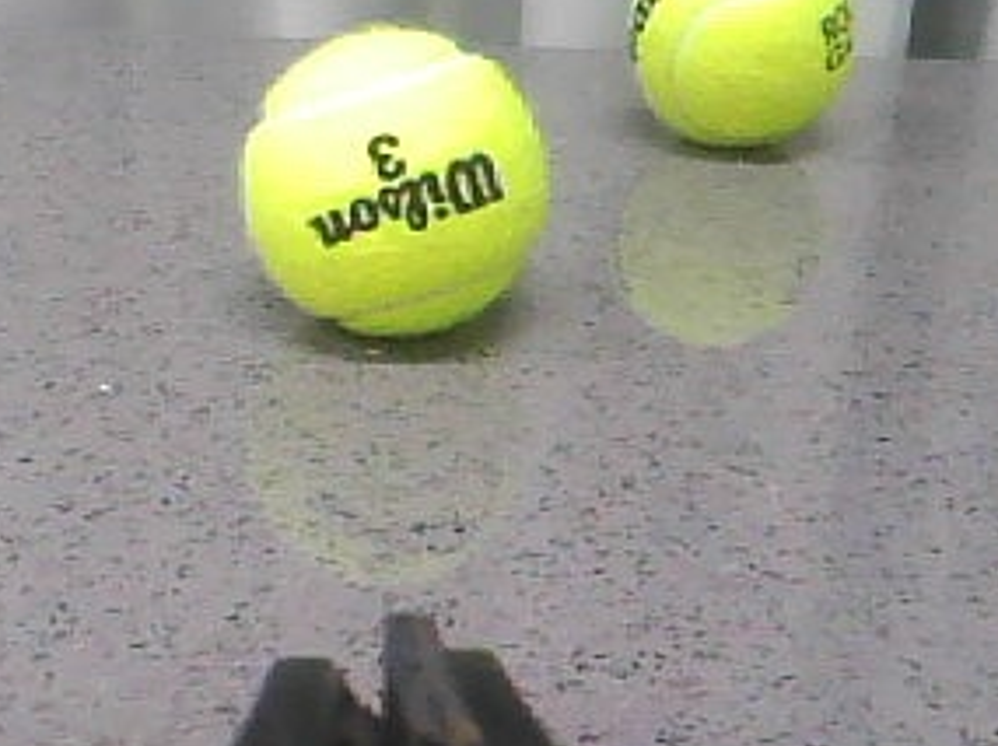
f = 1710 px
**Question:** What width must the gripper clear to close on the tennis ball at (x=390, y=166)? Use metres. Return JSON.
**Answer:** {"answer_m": 0.066}

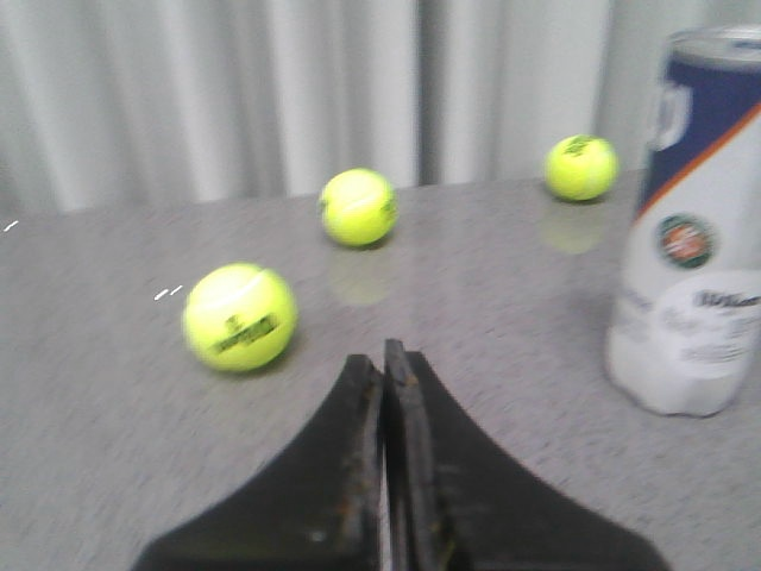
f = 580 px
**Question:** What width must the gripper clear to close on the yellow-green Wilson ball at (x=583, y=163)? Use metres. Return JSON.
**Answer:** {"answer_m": 0.069}

